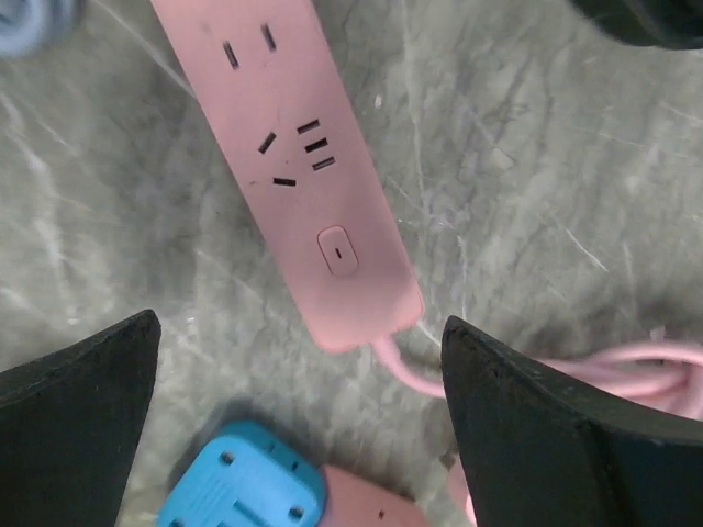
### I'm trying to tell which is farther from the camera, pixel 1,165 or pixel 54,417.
pixel 1,165

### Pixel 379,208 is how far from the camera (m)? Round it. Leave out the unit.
0.16

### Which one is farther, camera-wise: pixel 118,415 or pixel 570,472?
pixel 118,415

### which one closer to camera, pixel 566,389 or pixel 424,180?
pixel 566,389

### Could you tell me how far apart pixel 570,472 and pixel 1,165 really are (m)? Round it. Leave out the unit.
0.19

